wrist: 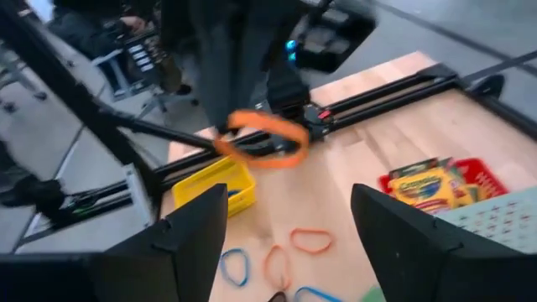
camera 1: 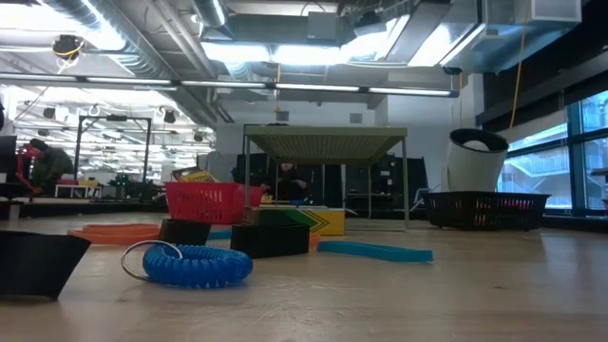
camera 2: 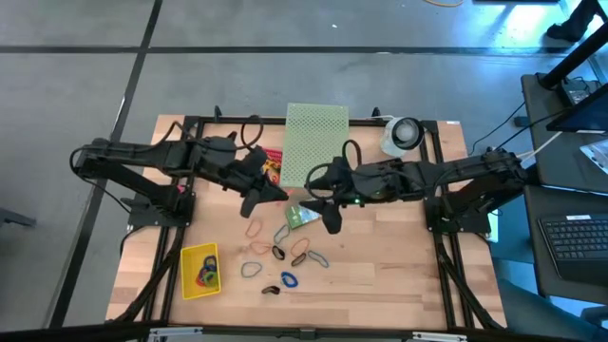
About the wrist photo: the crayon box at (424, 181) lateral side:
right
